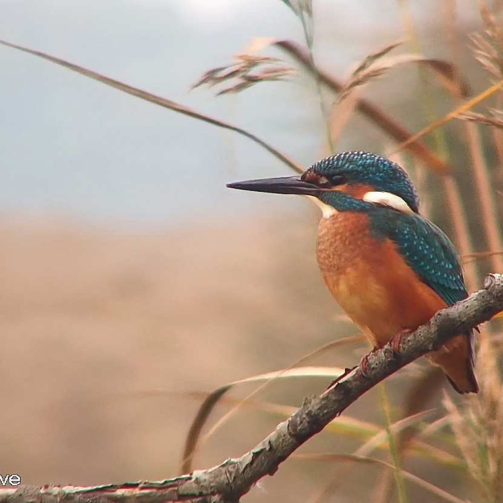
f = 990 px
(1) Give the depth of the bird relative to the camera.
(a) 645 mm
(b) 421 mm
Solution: (b) 421 mm
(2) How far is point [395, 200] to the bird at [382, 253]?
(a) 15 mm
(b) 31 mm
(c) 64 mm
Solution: (b) 31 mm
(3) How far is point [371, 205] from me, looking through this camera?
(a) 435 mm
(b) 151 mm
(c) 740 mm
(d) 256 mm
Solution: (a) 435 mm
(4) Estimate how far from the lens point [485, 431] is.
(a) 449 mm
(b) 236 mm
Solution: (a) 449 mm
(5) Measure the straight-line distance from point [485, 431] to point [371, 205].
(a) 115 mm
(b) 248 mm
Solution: (a) 115 mm
